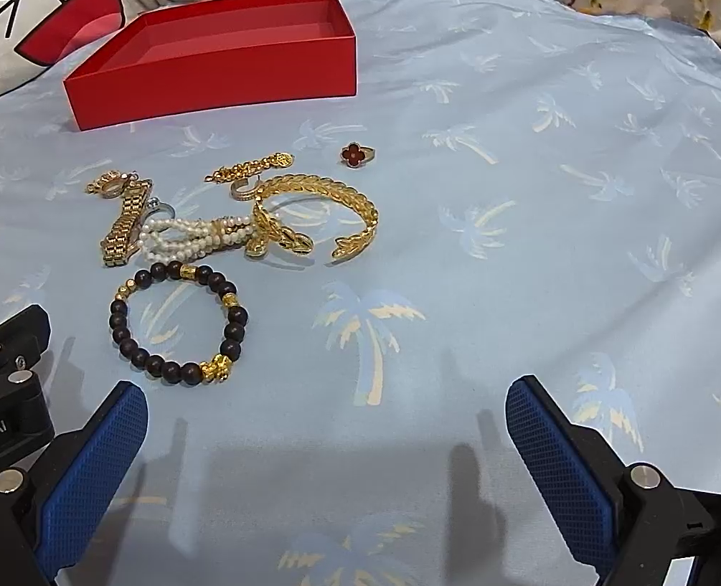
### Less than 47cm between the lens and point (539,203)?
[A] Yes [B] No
A

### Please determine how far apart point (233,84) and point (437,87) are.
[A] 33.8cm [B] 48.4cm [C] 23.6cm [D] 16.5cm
D

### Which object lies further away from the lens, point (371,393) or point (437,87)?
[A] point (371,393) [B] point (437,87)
B

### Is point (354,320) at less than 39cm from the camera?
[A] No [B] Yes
B

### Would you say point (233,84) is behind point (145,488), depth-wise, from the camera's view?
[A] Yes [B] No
A

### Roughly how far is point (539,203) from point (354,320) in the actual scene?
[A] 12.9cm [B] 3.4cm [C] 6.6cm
A

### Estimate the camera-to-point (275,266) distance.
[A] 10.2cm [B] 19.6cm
B

